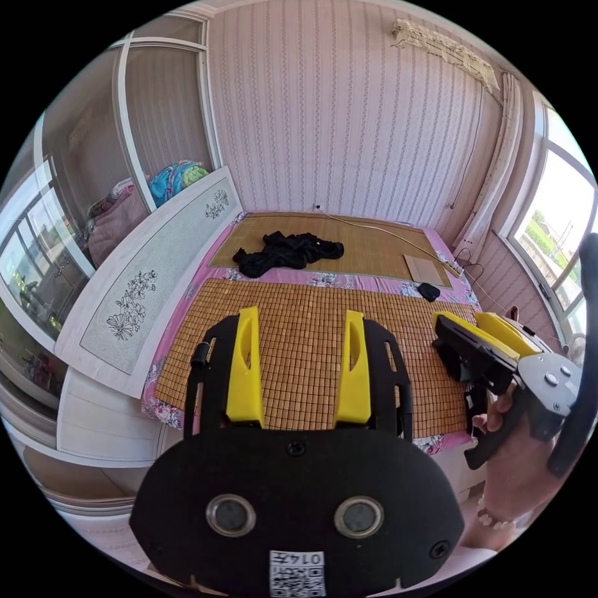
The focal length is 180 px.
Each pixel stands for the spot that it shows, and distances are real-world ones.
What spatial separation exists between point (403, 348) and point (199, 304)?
1.144 m

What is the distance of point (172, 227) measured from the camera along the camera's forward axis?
0.886m

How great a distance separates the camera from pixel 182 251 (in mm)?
991

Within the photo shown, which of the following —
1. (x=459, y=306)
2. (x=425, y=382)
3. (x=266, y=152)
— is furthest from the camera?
(x=266, y=152)

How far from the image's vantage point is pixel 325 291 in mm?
1009

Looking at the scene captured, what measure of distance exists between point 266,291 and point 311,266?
1.096ft

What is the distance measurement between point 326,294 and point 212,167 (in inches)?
59.22

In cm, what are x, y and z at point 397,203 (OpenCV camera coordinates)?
(90.0, -89.5, 138.9)

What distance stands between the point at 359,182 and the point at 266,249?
1011 millimetres

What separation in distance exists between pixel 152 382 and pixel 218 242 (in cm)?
107.9

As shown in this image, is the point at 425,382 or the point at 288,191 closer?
the point at 425,382

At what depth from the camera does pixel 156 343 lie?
0.798 meters

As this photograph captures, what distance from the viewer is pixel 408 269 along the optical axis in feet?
3.668

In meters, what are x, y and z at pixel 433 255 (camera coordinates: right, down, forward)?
(1.109, -0.372, 1.216)

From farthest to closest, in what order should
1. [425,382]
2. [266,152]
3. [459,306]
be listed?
1. [266,152]
2. [459,306]
3. [425,382]

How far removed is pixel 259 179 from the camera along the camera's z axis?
1.418 m

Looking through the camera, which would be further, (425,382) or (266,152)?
(266,152)

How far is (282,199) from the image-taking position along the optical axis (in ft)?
5.112

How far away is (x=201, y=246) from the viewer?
1161 millimetres

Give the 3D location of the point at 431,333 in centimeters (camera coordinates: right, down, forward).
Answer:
(72.8, 18.4, 81.9)

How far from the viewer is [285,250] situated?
1154 millimetres

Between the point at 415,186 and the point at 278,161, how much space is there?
121.4cm

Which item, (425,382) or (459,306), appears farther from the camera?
(459,306)
